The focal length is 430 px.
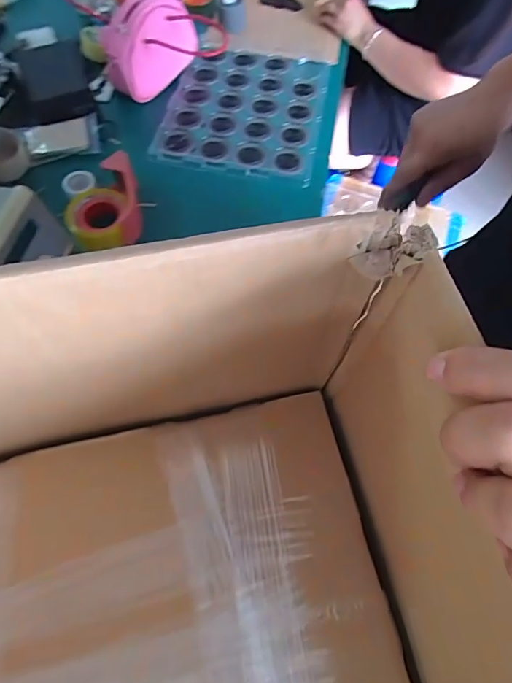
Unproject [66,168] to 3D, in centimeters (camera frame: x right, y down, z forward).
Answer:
(-33.8, -31.1, 72.6)

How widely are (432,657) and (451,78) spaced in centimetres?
92.8

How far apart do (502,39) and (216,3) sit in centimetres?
59.9

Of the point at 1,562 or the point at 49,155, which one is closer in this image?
the point at 1,562

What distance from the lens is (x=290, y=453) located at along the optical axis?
0.36m

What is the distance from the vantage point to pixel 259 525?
1.101ft

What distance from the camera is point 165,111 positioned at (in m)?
0.79

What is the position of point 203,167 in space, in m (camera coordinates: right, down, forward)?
(-0.096, -0.320, 0.747)

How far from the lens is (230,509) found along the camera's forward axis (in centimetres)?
34.0

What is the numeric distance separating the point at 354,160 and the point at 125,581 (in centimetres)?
125.2

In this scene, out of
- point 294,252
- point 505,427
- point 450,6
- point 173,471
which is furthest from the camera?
point 450,6

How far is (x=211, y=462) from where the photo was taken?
1.163 ft

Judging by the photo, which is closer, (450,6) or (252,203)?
(252,203)

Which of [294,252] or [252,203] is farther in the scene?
[252,203]

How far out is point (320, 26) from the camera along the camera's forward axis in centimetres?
90.1

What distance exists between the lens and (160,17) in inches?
28.33

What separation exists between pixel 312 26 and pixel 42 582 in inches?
43.13

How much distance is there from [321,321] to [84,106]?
2.432 feet

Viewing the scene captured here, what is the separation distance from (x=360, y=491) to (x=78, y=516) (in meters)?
0.22

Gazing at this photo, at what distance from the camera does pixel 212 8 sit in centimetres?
88.3

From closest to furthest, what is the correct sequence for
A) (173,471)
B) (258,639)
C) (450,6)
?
(258,639) < (173,471) < (450,6)

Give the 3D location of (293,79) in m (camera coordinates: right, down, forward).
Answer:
(0.077, -0.548, 0.839)

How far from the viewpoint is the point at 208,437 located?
363 mm
